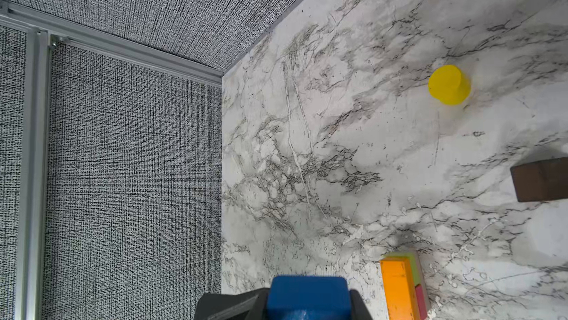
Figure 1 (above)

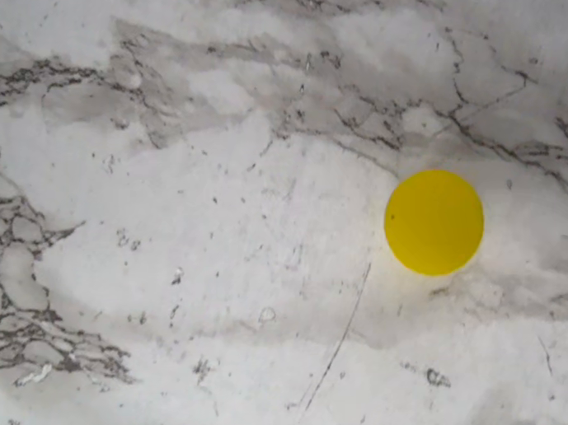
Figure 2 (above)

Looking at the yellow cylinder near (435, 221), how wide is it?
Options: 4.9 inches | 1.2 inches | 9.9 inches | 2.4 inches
1.2 inches

